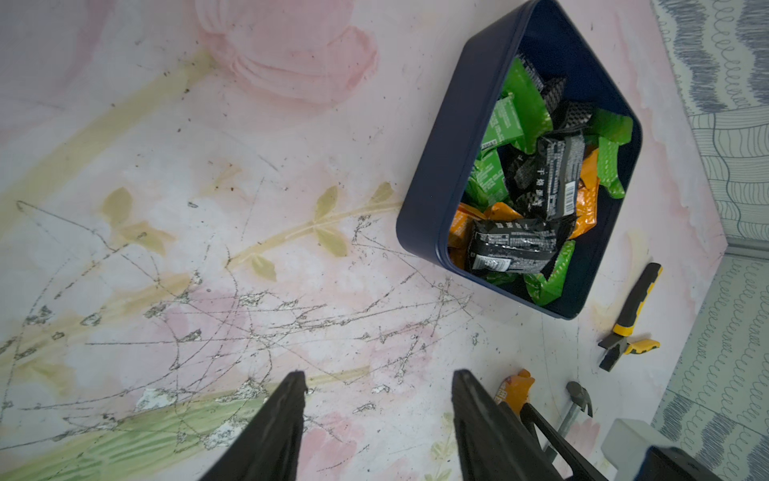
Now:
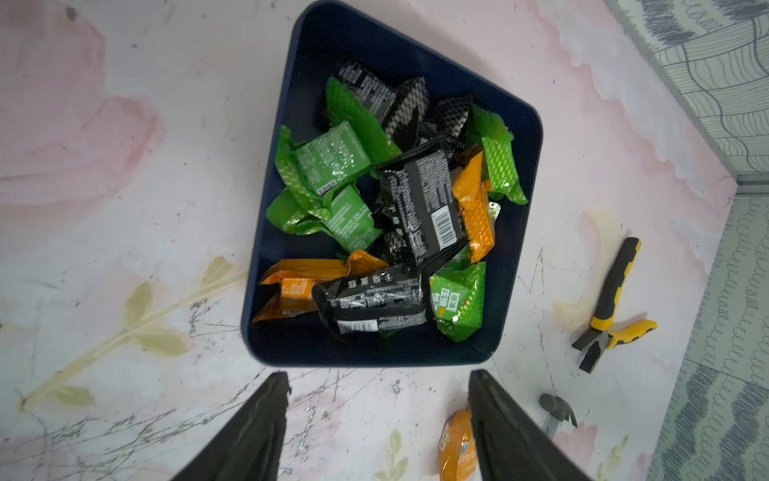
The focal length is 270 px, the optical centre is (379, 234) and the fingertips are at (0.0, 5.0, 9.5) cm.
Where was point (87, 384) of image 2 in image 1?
[275, 260]
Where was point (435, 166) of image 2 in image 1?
[578, 146]
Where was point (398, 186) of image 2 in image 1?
[555, 153]
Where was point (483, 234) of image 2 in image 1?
[588, 214]
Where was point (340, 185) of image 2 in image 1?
[495, 146]
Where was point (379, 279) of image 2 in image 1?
[520, 226]
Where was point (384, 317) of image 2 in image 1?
[518, 258]
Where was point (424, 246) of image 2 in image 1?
[555, 208]
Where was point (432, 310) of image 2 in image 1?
[552, 262]
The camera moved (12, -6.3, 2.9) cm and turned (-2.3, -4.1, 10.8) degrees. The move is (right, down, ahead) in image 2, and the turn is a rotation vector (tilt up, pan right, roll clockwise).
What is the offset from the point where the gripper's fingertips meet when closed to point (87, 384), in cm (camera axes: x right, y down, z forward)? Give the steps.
Same point in image 1: (275, 260)
Lens distortion: small
Without the rotation = (275, 260) rotated by (2.3, 4.1, -10.8) degrees = (302, 265)
Parallax in x = 302 - 87 = 215 px
Pixels from centre = 302 - 379 = -77 px
Depth = (focal length * move right - pixels from centre * move ahead) / parallax = (270 * 12 - (-77) * 2.9) / 215 = (3240 - (-223.3)) / 215 = 3463.3 / 215 = 16.1 cm
Right of the camera ~ -17.4 cm
Down from the camera ~ 8.4 cm
Offset = (right, down, depth) - fingertips = (-17.4, 8.4, 16.1) - (0.0, 5.0, 9.5) = (-17.4, 3.4, 6.6) cm
Between the fingers? no
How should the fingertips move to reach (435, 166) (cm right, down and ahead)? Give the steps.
Same point in image 1: (578, 146)
Lens distortion: small
Without the rotation = (578, 146) rotated by (2.3, 4.1, -10.8) degrees = (590, 88)
Parallax in x = 590 - 435 = 155 px
Pixels from centre = 590 - 379 = 211 px
Depth = (focal length * move right - pixels from centre * move ahead) / parallax = (270 * 12 - 211 * 2.9) / 155 = (3240 - 611.9) / 155 = 2628.1 / 155 = 17.0 cm
Right of the camera ~ 3.5 cm
Down from the camera ~ -4.0 cm
Offset = (right, down, depth) - fingertips = (3.5, -4.0, 17.0) - (0.0, 5.0, 9.5) = (3.5, -9.0, 7.5) cm
Between the fingers? no
